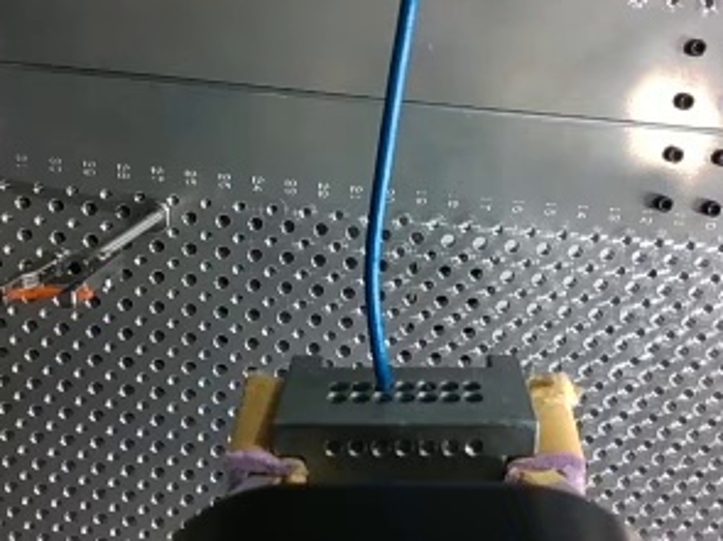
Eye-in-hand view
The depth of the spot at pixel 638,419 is 48.7 centimetres.
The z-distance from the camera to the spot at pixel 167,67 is 43.5 centimetres.
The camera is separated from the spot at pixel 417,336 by 47.6 centimetres.
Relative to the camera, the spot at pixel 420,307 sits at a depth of 47.1 centimetres.
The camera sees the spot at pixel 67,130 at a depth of 44.8 centimetres.
